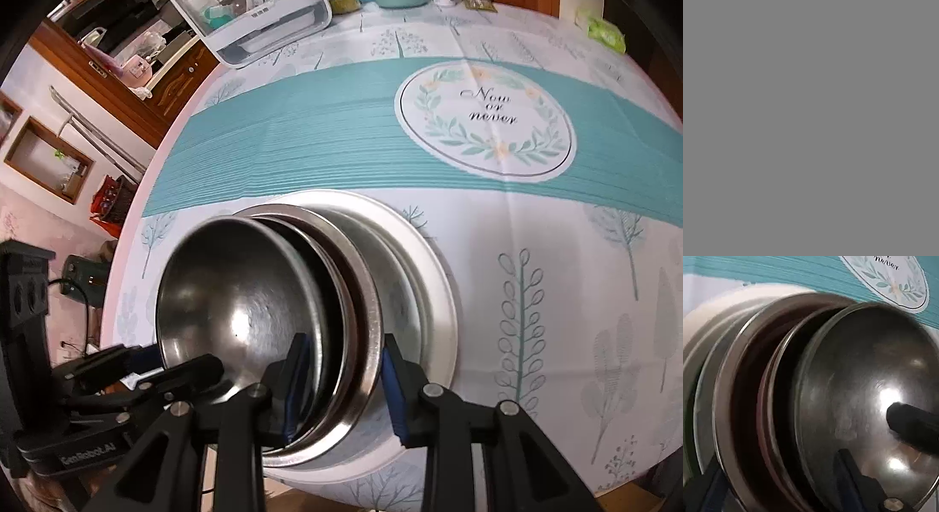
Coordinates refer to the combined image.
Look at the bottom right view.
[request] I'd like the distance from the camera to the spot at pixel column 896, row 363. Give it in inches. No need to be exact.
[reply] 5 inches.
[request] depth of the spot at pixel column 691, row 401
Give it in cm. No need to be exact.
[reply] 14 centimetres.
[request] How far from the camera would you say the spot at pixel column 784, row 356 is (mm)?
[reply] 107 millimetres.
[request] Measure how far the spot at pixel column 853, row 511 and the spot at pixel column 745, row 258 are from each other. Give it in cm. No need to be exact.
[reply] 22 centimetres.
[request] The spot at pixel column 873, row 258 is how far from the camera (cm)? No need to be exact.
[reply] 32 centimetres.
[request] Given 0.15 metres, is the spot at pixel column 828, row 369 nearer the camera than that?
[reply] Yes.
